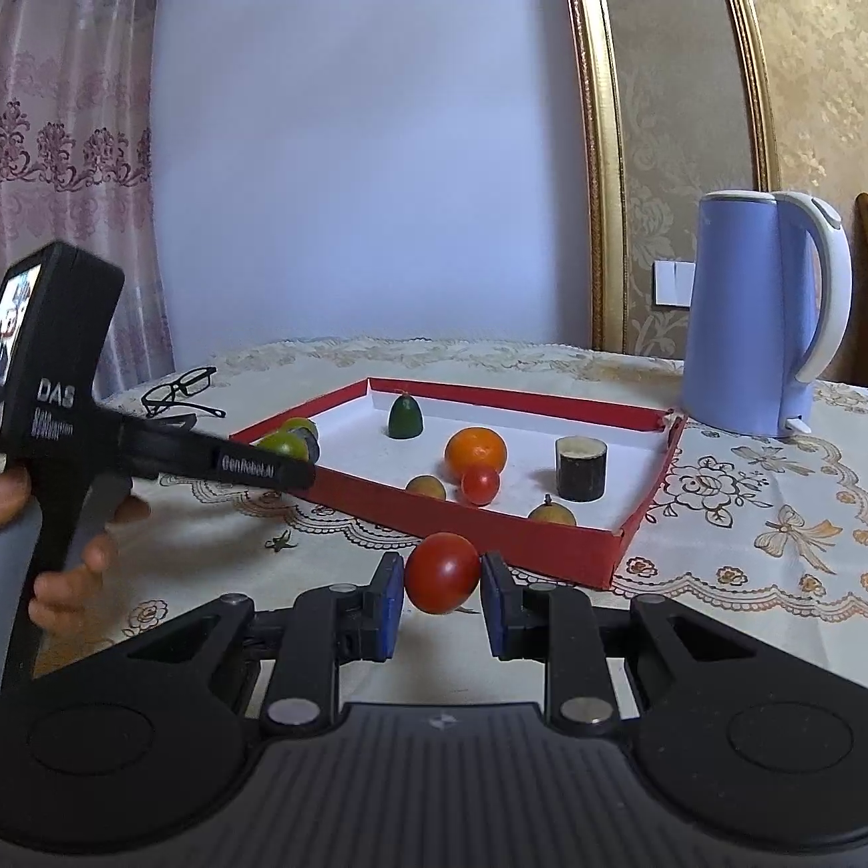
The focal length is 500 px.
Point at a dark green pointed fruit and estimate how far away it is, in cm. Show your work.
Position in the image: (404, 423)
Edge pixels: (405, 394), (405, 438)
Span in the image = 438 - 394 = 44 px
True span ≈ 3.9 cm
Depth = focal length * true span / span in the image = 500 * 3.9 / 44 = 44.3 cm
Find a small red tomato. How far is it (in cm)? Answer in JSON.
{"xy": [481, 480], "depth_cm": 32.3}
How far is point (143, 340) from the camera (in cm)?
131.6
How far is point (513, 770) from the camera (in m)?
0.047
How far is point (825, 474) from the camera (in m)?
0.322
